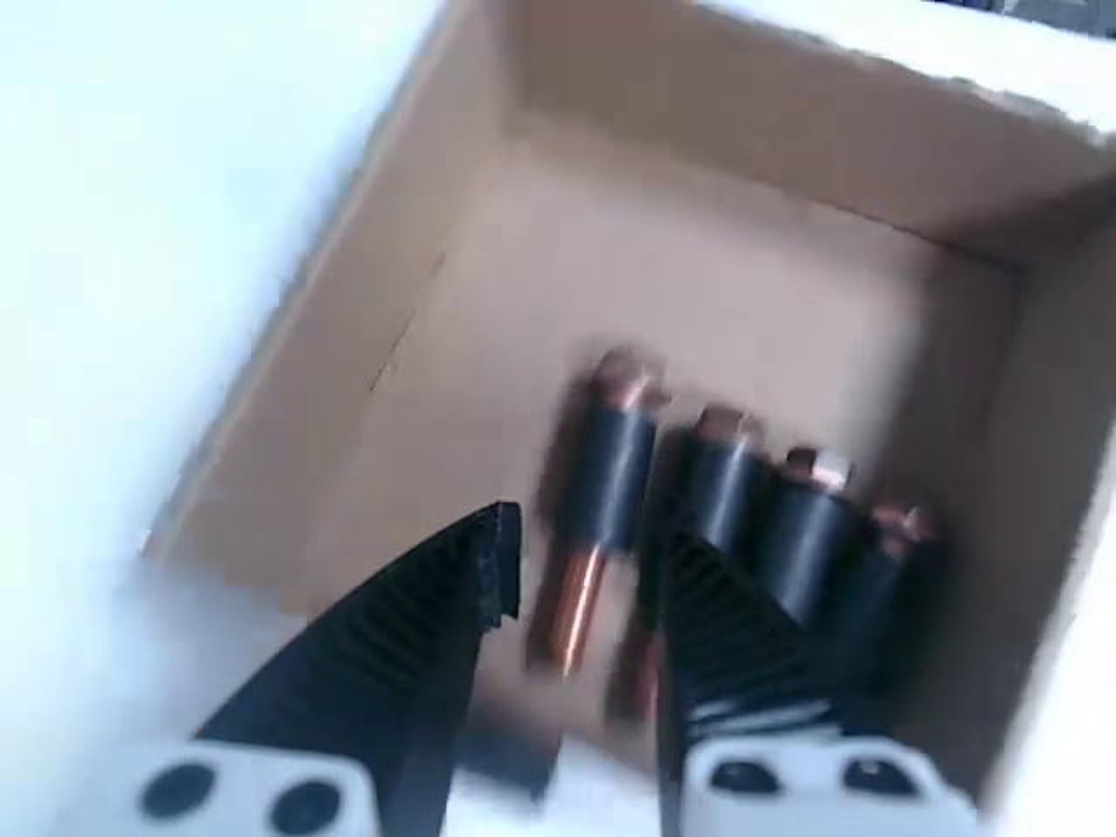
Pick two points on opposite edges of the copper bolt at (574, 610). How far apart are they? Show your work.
True size ≈ 2.7 cm
Endpoints: (560, 669), (591, 547)
Size in pixels = √((591 - 560)² + (669 - 547)²) = 126 px
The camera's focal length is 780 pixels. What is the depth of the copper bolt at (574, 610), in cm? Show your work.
Distance from the camera = focal length · true size / size in pixels = 780 · 2.7 / 126 = 16.7 cm
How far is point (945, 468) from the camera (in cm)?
18.7
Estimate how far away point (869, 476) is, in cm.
18.8
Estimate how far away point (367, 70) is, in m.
0.226
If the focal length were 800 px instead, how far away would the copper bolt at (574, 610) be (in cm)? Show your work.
Distance from the camera = focal length · true size / size in pixels = 800 · 2.7 / 126 = 17.1 cm
